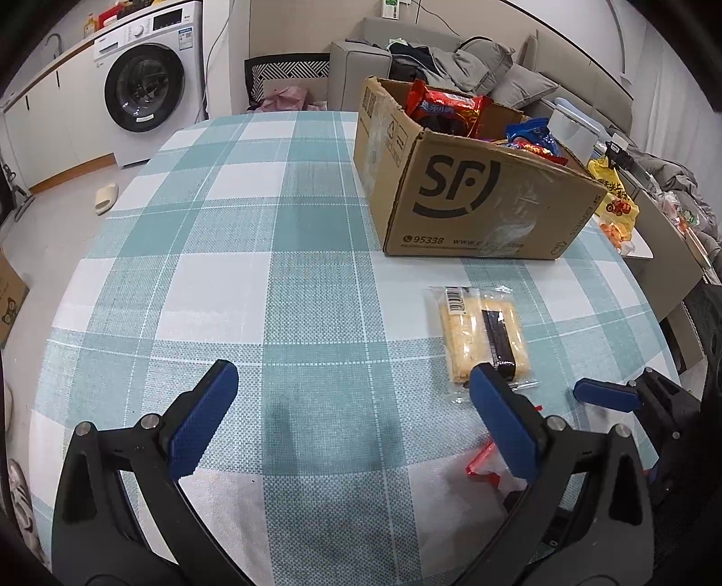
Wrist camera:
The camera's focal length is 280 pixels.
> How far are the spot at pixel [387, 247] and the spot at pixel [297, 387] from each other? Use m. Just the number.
0.148
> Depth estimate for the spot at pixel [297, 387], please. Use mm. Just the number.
179
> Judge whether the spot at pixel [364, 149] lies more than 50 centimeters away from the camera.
No
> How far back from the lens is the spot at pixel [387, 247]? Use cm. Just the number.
25.6
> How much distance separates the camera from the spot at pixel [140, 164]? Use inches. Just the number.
55.2
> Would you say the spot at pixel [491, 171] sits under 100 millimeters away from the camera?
No
